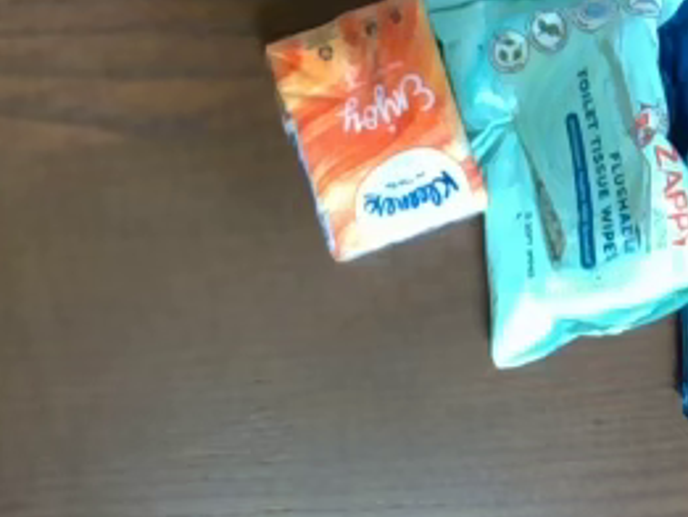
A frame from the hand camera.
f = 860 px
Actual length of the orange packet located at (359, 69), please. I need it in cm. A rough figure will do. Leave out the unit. 7
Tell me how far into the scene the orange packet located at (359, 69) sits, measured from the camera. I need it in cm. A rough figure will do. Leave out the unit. 27
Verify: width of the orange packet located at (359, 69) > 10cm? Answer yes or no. no
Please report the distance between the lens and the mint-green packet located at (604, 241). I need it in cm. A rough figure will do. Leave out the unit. 26
